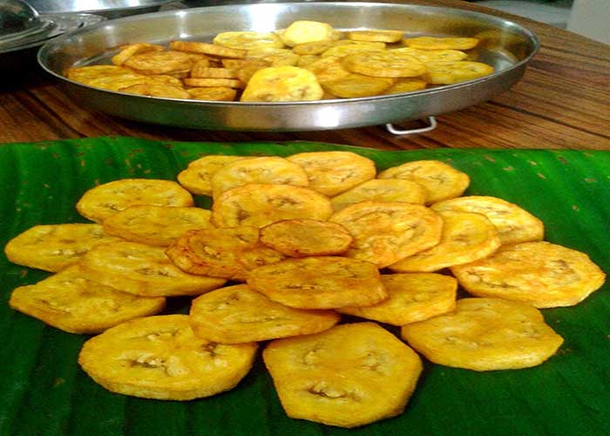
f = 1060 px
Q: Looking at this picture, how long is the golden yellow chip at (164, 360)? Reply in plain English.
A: Around 4.0 centimeters, longest side.
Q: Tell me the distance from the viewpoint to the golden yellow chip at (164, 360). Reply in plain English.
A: Estimated at 24.8 centimeters.
